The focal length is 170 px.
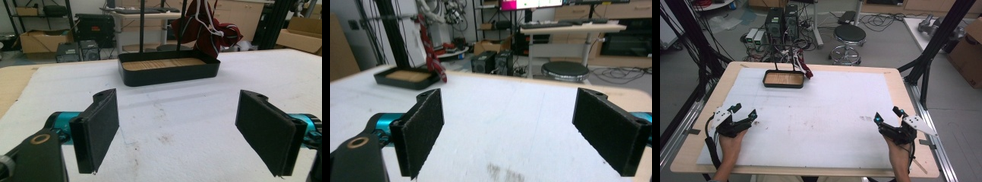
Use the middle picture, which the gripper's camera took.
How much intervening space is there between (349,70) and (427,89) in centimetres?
181.3

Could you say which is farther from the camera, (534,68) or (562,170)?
(534,68)

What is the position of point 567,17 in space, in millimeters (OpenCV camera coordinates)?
(1026, -980, 2201)

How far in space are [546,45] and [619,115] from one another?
1927 millimetres

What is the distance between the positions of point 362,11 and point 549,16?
247.9 centimetres

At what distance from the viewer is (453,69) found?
2565mm

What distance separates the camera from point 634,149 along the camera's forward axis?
0.063m

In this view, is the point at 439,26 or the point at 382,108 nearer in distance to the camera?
the point at 382,108

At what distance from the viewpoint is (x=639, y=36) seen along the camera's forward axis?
205.0 centimetres

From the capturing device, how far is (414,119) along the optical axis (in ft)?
0.221

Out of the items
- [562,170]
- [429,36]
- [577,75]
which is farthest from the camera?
[429,36]

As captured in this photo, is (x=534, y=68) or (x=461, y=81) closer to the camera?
(x=461, y=81)

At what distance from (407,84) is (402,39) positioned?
1148 mm

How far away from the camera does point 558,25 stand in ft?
4.725

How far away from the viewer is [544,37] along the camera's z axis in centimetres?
248.4

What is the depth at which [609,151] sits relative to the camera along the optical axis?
0.246 ft

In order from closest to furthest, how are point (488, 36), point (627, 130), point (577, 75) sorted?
1. point (627, 130)
2. point (577, 75)
3. point (488, 36)

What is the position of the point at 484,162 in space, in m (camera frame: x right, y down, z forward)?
(-0.009, 0.103, 0.236)

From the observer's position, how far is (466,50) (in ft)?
10.358

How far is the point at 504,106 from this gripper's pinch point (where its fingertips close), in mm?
251

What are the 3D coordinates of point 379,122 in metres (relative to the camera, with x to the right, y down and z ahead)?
(-0.049, 0.014, 0.072)

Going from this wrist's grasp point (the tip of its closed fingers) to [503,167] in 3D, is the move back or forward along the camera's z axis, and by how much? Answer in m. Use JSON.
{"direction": "forward", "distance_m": 0.115}

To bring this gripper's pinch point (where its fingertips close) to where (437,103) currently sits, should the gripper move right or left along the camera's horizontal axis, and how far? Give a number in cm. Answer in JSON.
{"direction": "left", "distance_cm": 3.9}

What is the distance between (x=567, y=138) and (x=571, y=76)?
2.919 feet

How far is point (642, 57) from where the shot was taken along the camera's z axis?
212.1 cm

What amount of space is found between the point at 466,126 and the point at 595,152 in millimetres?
212

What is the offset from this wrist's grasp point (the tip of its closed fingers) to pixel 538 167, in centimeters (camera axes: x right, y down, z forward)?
(5.6, 9.8, 11.0)
